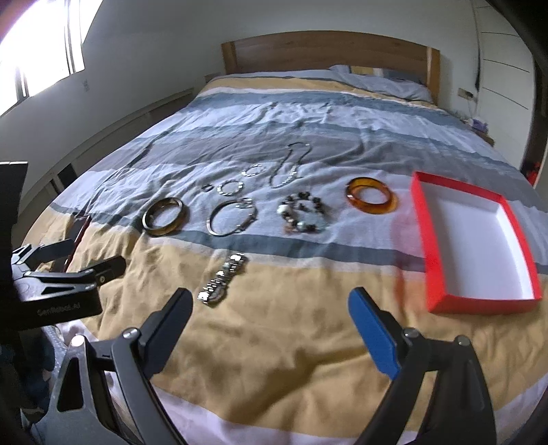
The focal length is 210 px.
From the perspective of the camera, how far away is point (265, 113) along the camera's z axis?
671 mm

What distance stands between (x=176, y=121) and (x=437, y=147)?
100.1cm

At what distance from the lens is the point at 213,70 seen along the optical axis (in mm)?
1544

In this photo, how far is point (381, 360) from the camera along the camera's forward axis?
2.64 inches

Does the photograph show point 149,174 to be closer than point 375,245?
No

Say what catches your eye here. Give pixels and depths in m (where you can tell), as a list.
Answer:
- silver watch (223, 283): 0.207 m
- wooden headboard (328, 51)
- chain necklace (288, 165)
- open red box (476, 241)
- amber bangle (372, 195)
- beaded bracelet (303, 212)

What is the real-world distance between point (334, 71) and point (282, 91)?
1.625ft

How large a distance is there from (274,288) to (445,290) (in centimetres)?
16.4

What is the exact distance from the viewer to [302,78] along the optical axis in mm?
1109

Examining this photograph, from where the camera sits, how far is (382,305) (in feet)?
0.551

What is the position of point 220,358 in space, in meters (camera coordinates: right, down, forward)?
(-0.041, 0.104, 0.143)

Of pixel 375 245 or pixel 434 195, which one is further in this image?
pixel 434 195

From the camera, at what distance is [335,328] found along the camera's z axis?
0.530ft

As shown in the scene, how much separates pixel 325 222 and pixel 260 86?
1.275 m

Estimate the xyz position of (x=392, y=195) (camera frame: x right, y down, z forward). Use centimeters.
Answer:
(18.5, -5.3, 27.9)

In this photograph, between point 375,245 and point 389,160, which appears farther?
point 389,160

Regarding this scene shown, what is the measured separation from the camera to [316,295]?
18.6 centimetres

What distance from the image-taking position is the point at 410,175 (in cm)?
31.4
